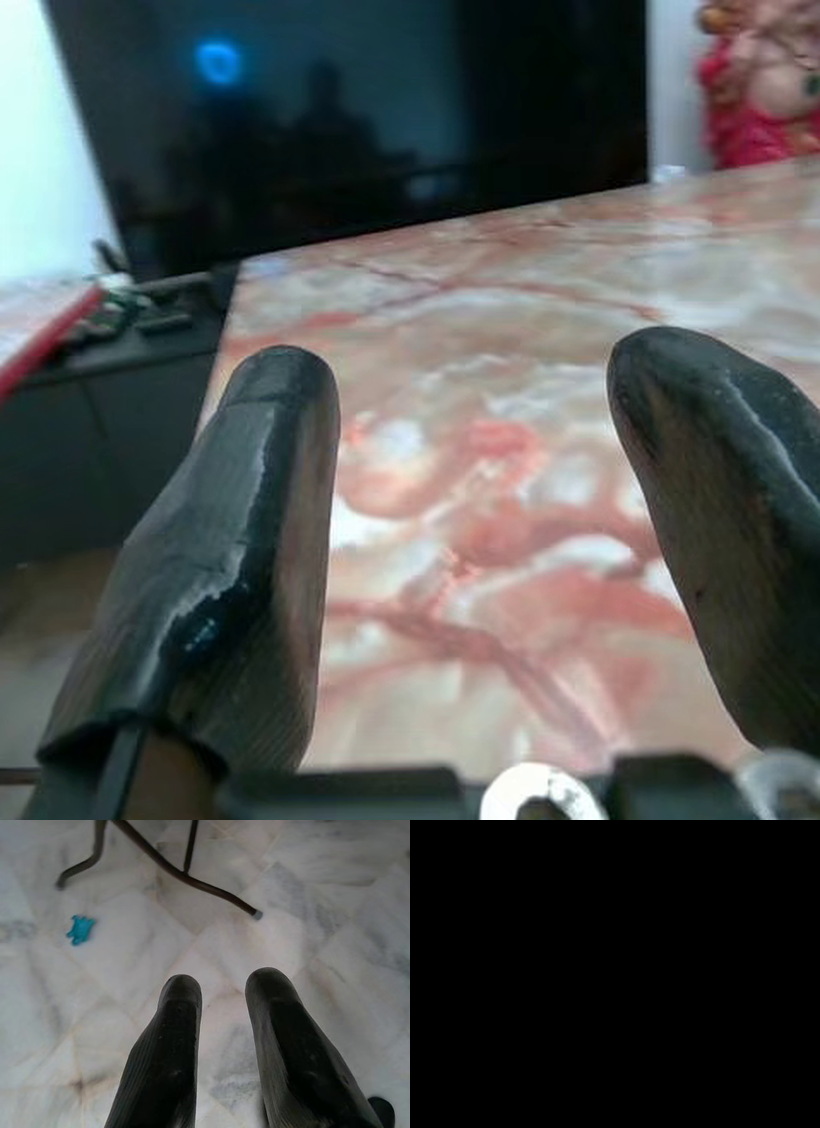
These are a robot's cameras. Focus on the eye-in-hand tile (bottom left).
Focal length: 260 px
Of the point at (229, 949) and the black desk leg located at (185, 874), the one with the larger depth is the point at (229, 949).
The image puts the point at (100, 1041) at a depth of 0.697 meters.
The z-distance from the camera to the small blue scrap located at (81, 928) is 0.772 meters.
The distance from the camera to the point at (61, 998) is 0.741 meters.
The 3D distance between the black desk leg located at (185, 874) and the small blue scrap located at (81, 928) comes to 0.373 meters.
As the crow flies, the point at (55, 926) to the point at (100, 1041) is 0.399 meters.
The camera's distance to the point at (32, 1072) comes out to 0.699 meters.
